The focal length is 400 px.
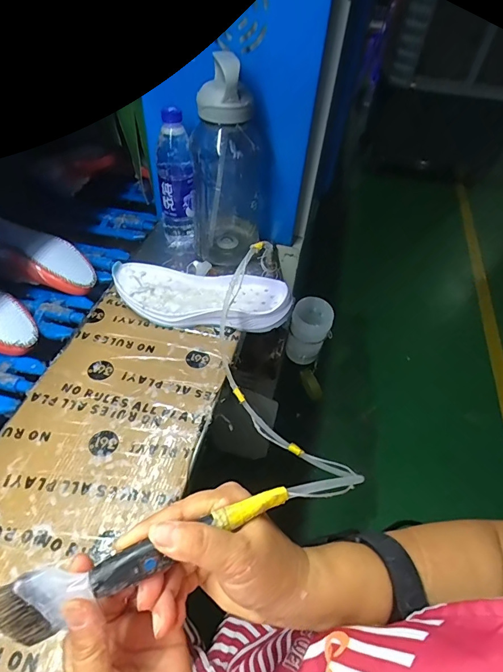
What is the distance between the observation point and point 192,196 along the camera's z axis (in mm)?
683

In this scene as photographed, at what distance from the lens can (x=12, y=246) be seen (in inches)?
26.37

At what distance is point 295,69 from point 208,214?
0.247 meters

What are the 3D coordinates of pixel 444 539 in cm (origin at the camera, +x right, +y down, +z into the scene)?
(14.5, 15.2, 29.9)

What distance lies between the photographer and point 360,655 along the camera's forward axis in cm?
21.5

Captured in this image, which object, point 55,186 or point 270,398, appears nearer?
point 55,186

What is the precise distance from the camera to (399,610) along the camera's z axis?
0.260 metres

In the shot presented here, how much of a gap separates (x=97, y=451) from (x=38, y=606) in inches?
10.84

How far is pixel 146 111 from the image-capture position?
0.662 m

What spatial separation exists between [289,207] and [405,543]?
0.589m

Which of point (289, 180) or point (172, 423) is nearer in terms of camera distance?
point (172, 423)

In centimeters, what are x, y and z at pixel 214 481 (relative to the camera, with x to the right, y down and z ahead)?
(-12.3, 47.8, 131.2)

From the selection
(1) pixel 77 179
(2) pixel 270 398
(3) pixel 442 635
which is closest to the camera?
(3) pixel 442 635

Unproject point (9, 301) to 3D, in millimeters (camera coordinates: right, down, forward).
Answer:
(-384, -55, 633)

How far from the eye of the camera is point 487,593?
0.271 metres

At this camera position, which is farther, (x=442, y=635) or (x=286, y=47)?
(x=286, y=47)

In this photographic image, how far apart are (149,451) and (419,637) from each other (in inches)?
13.64

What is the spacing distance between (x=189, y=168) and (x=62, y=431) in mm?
448

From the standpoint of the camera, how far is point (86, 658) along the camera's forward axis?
20.2cm

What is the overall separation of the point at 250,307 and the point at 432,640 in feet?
1.536

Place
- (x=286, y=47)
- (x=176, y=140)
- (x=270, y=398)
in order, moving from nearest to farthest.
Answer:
(x=286, y=47), (x=176, y=140), (x=270, y=398)

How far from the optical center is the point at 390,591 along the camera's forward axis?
0.263 meters

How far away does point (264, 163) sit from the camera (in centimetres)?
67.0
